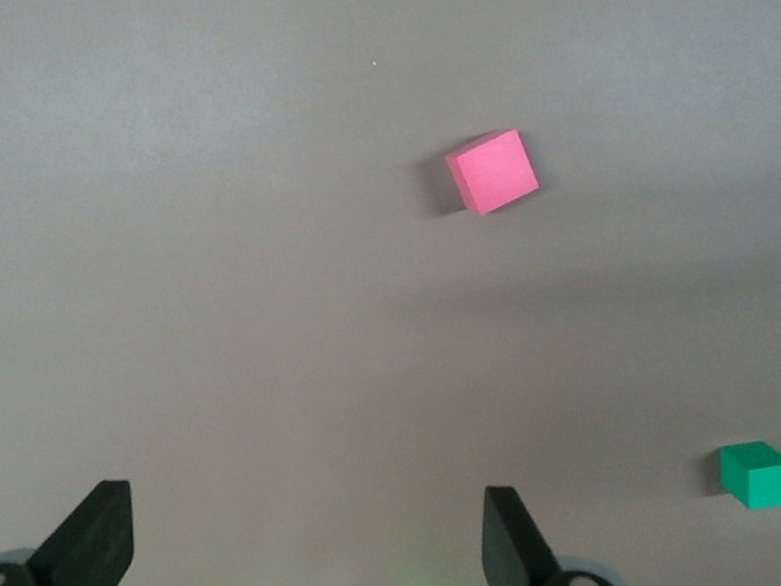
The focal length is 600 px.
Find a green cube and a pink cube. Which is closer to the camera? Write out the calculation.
Green cube: at (758, 472), depth ≈ 63.0 cm
Pink cube: at (493, 175), depth ≈ 54.4 cm
Comparison: 54.4 < 63.0
Answer: pink cube
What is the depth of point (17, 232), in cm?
61.5
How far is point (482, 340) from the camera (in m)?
0.644
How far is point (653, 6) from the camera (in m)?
0.566
